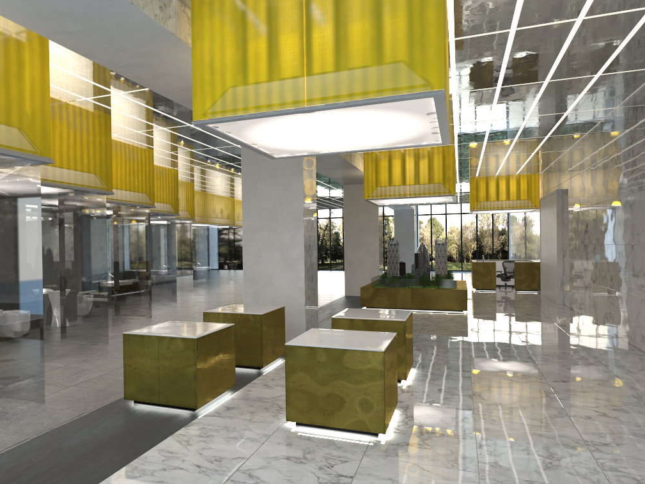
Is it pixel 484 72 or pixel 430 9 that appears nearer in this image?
pixel 430 9

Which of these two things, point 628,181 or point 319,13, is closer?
point 319,13

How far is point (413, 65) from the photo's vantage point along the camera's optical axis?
21.5ft

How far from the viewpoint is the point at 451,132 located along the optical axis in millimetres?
18225

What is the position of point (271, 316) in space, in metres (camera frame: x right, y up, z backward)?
(-1.04, -1.53, -11.29)

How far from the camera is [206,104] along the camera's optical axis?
23.3ft

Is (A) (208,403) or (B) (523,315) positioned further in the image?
(B) (523,315)

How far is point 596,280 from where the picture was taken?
18.7 meters

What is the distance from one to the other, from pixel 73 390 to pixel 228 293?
19241mm

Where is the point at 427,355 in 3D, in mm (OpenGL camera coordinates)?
(2237, -2527, -13015)

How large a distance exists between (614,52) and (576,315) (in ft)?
37.2

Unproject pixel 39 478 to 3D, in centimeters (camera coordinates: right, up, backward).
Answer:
(-299, -256, -531)

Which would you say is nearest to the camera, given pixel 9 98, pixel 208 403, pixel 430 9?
pixel 430 9

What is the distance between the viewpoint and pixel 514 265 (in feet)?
101

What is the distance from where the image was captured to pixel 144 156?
17.8 meters

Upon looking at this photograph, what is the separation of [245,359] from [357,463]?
4747mm

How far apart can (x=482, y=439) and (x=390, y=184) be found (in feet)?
47.1

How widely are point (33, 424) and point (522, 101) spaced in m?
13.2

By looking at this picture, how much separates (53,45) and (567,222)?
793 inches

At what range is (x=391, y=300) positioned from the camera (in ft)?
70.4

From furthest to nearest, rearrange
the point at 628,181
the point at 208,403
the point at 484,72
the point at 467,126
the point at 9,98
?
1. the point at 467,126
2. the point at 628,181
3. the point at 484,72
4. the point at 208,403
5. the point at 9,98

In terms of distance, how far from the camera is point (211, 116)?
7079 millimetres

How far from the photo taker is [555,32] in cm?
1012
